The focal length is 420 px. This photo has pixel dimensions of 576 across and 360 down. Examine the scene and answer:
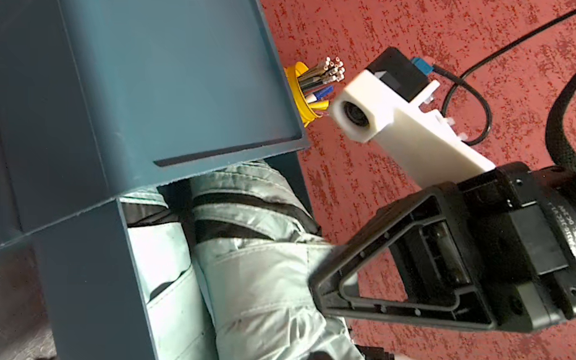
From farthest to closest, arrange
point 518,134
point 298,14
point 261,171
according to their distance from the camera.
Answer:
point 298,14 > point 518,134 > point 261,171

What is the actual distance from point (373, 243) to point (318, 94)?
512mm

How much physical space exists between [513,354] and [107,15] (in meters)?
0.810

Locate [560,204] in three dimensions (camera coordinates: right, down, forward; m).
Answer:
(0.130, 0.009, 0.252)

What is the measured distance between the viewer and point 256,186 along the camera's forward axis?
24.5 centimetres

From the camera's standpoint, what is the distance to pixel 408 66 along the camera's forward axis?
0.901 ft

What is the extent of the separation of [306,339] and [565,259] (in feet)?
0.401

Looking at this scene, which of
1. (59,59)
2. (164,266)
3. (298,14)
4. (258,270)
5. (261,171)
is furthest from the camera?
(298,14)

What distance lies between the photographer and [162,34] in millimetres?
182

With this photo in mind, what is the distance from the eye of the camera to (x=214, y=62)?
223 mm

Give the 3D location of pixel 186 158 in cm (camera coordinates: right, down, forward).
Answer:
(-4.3, -0.9, 17.2)

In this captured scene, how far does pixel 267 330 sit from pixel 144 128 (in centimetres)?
11.4

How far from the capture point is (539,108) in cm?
73.0

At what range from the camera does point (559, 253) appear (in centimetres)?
23.3

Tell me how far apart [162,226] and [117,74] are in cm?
7.8

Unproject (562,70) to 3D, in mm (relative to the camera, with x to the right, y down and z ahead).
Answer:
(382, -154, 713)

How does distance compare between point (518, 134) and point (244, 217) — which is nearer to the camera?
point (244, 217)

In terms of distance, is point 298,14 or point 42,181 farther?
point 298,14

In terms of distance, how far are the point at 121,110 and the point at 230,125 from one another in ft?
0.271

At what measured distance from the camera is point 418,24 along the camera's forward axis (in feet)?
2.540

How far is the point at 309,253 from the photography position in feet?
0.790

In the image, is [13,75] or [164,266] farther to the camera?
[164,266]

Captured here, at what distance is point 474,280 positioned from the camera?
0.241m
